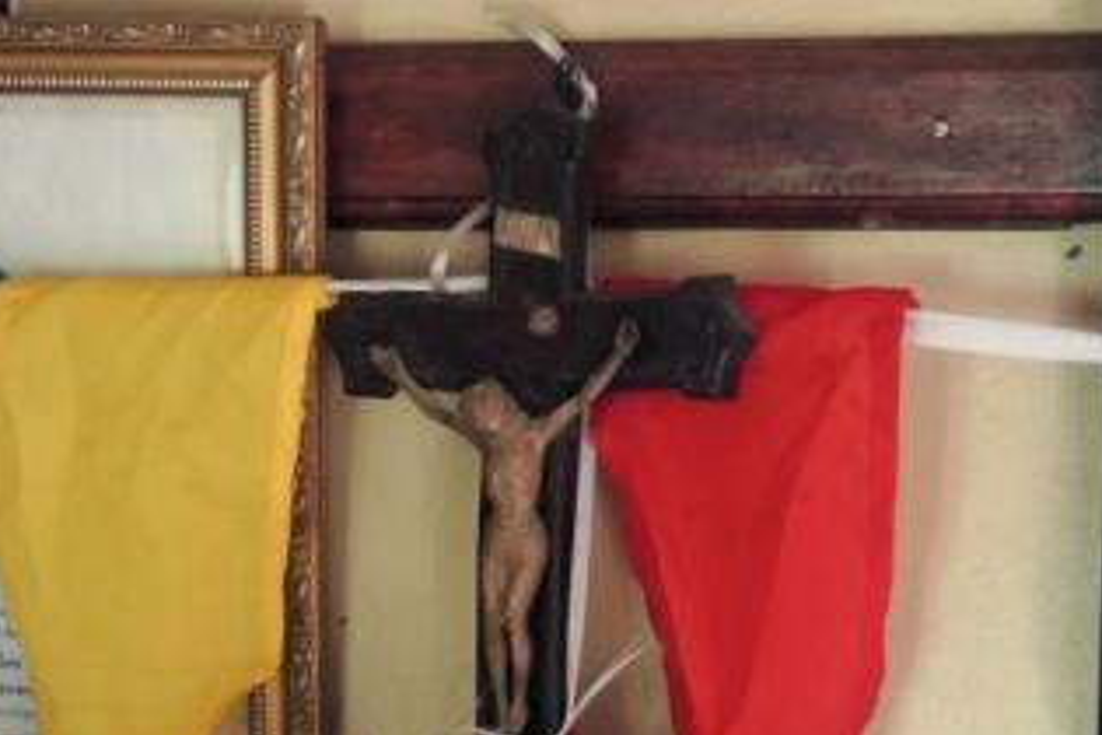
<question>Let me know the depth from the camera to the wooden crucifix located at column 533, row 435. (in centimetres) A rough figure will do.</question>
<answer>104</answer>
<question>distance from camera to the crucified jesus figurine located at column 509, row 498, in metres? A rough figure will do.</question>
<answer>1.05</answer>
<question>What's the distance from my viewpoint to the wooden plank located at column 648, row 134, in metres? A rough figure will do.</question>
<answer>1.08</answer>
